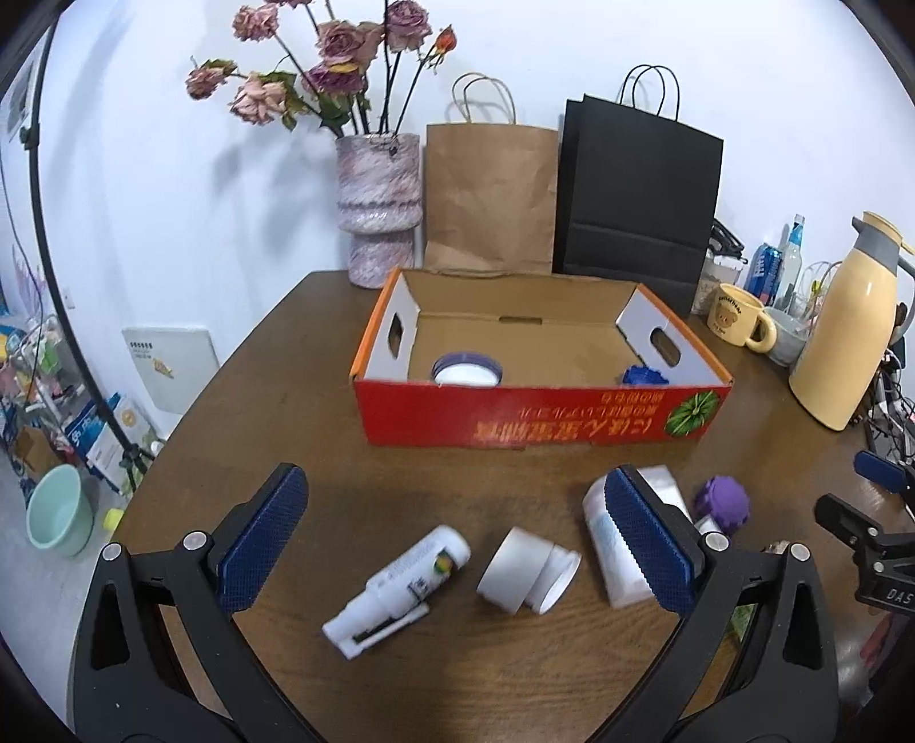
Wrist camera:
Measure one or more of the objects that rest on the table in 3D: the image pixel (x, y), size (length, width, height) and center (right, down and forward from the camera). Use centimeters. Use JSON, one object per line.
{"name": "white plastic bottle", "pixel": [393, 599], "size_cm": [9.5, 2.8, 2.8], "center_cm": [-3.1, 12.7, 16.6]}

